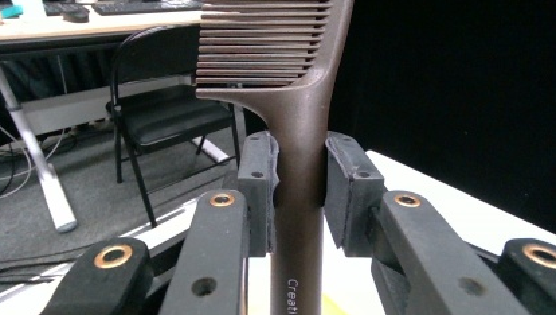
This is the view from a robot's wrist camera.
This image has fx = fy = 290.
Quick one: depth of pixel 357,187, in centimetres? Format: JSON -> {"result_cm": 7.9}
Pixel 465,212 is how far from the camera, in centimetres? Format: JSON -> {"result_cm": 41.9}
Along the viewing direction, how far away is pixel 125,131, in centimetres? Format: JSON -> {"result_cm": 98.1}
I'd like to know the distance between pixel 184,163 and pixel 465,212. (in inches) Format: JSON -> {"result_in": 53.2}
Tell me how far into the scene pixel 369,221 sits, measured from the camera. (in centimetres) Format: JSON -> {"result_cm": 8.1}
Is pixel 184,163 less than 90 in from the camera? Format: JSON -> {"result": true}
